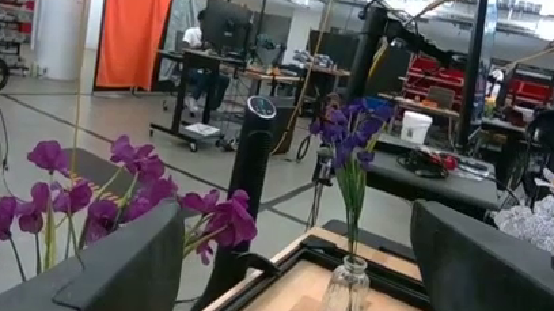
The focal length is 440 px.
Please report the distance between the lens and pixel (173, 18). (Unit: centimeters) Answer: It's 559cm away.
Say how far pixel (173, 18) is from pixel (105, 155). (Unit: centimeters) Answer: About 270cm apart.
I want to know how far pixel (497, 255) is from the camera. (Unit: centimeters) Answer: Close to 8cm.
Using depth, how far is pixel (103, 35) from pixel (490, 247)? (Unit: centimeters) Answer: 585cm
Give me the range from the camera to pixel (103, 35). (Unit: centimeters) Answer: 530cm or so.
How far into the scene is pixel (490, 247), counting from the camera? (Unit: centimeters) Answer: Pixel (490, 247) sits about 8cm away.
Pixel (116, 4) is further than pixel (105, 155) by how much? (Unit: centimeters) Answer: By about 170cm.
